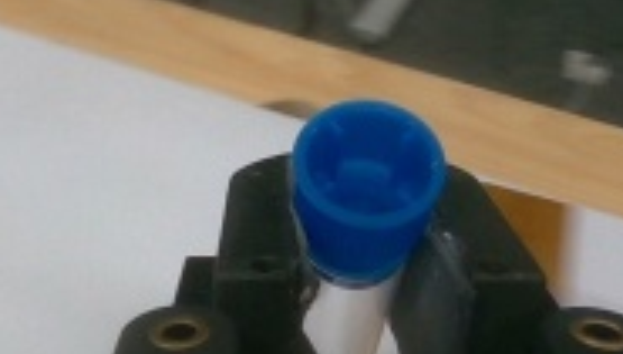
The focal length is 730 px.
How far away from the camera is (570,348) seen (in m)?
0.07

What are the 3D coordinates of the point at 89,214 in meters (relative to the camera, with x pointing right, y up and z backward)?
(-0.108, -0.018, -0.350)

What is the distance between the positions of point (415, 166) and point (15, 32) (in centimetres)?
42.3

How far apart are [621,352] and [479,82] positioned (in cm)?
143.6

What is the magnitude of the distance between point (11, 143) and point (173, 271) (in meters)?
0.12

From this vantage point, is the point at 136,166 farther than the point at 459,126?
No

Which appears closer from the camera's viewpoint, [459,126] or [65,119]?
[65,119]

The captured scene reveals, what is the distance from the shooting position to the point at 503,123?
0.45m

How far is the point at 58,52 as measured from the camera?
1.433ft

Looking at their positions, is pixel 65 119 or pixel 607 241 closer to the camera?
pixel 607 241

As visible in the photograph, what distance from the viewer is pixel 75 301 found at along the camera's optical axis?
315 millimetres

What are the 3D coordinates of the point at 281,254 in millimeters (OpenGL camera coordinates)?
(-3, -8, -78)

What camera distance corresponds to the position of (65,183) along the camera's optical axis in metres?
0.36

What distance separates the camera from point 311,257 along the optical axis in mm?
87

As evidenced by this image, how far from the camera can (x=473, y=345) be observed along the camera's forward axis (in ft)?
0.24

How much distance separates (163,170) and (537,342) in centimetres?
31.8

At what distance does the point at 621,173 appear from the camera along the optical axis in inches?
16.63
